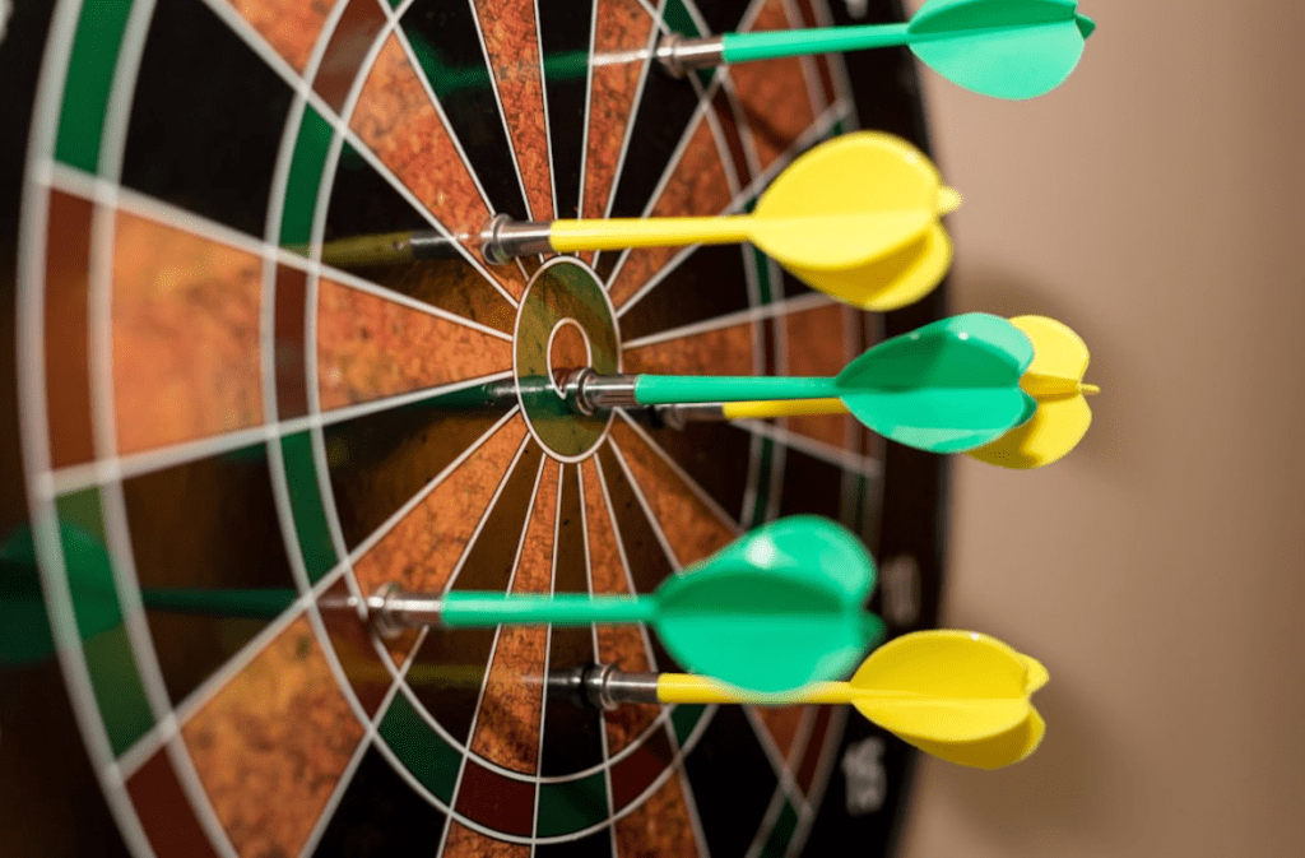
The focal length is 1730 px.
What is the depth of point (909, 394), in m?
0.358
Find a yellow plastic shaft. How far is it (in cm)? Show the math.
Pixel: (648, 232)
Edges: (548, 237), (749, 227)
Span in the image = √((749 − 548)² + (237 − 227)²) = 201 px
Actual span ≈ 4.1 cm
Distance from the camera = focal length × actual span / span in the image = 1730 × 4.1 / 201 = 35.3 cm
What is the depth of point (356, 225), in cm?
35.8
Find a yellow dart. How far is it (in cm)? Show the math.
Pixel: (886, 692)
Edges: (549, 681), (1031, 704)
Span in the image = √((1031 − 549)² + (704 − 681)²) = 483 px
Actual span ≈ 10.6 cm
Distance from the camera = focal length × actual span / span in the image = 1730 × 10.6 / 483 = 38.0 cm
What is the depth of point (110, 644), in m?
0.304
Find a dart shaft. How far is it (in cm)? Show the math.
Pixel: (504, 608)
Edges: (371, 608), (655, 608)
Span in the image = 655 − 371 = 284 px
Actual span ≈ 5.7 cm
Distance from the camera = focal length × actual span / span in the image = 1730 × 5.7 / 284 = 34.7 cm
